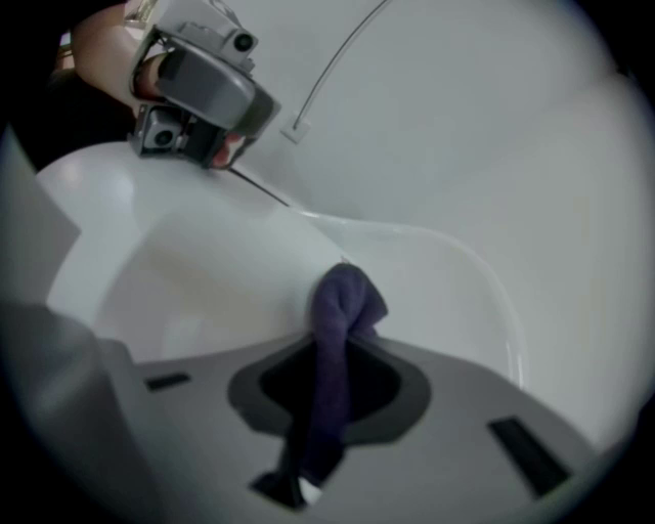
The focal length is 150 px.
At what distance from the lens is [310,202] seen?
0.699 metres

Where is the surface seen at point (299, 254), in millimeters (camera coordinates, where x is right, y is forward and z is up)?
(-29, 148, 5)

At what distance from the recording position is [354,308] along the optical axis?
4.52 inches

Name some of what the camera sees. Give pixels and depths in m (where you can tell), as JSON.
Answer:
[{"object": "cloth", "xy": [345, 303], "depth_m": 0.110}, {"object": "lid", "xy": [175, 268]}]

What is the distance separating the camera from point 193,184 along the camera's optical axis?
3.99 inches

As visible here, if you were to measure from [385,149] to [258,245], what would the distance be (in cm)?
61.0

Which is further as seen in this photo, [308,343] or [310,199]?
[310,199]

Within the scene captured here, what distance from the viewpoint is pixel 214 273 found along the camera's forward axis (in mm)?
84

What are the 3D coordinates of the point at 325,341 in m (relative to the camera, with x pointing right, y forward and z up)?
(-0.002, 0.093, -0.053)

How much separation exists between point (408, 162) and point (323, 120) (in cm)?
35.3

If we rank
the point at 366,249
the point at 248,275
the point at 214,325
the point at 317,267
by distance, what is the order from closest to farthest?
the point at 214,325, the point at 248,275, the point at 317,267, the point at 366,249

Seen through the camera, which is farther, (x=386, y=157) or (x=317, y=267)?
(x=386, y=157)

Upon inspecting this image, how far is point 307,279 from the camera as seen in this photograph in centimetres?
13.7

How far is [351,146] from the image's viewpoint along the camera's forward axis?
1.652ft

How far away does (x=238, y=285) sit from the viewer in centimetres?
9.2

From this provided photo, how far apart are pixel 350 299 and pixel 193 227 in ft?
0.409

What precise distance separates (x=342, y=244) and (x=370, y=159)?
1.589ft

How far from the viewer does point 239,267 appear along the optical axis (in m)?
0.099
